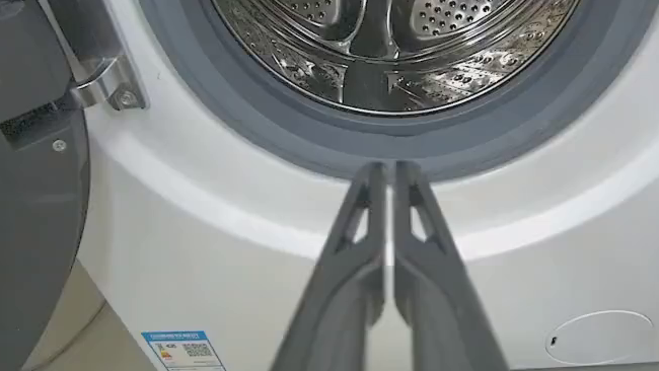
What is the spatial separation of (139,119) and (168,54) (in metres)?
0.066

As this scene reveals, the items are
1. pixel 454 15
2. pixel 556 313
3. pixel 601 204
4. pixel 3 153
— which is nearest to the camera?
pixel 3 153

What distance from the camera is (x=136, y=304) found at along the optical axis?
1.748ft

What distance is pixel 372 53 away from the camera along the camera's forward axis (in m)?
0.755

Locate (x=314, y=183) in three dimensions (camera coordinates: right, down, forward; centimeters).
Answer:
(-1.3, -0.2, 42.8)

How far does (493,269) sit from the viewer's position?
44.6 cm

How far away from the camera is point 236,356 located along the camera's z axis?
1.926 feet

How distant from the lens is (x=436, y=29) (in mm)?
725

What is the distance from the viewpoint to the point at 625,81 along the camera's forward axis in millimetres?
333

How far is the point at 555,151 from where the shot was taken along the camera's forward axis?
1.244 ft

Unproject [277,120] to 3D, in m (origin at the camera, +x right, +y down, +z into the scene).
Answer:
(-0.041, -0.052, 0.399)

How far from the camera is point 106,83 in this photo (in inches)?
13.89

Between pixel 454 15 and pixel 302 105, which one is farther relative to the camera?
pixel 454 15

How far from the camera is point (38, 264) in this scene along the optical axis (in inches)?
14.29

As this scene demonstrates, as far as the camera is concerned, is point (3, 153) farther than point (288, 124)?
No

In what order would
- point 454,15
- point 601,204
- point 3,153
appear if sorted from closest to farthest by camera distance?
1. point 3,153
2. point 601,204
3. point 454,15

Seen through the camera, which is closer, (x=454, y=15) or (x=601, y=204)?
(x=601, y=204)

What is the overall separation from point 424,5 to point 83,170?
0.522 meters

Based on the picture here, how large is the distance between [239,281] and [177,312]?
0.089 meters

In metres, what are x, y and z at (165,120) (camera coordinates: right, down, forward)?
(-0.124, -0.051, 0.398)

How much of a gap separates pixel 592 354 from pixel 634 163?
0.270 meters

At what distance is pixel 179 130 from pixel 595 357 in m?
0.500

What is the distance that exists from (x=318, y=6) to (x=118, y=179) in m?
0.412
